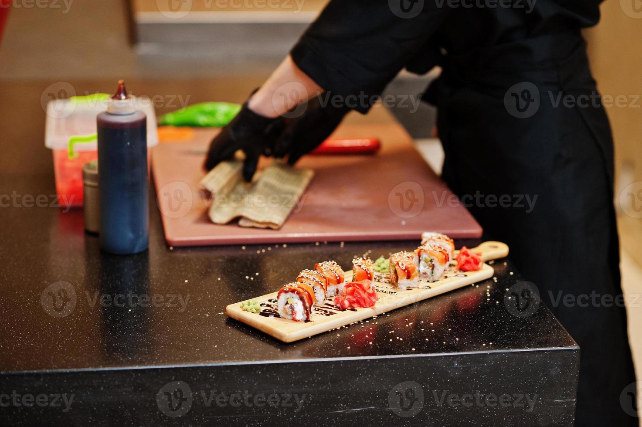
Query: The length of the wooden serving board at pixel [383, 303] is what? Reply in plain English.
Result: It comes to about 0.38 m.
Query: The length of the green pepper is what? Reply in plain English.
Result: It comes to about 0.16 m.
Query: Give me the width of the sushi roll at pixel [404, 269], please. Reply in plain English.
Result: About 0.04 m across.
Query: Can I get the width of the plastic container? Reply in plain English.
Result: My estimate is 0.18 m.
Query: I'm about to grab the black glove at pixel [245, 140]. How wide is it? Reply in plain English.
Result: Probably around 0.08 m.
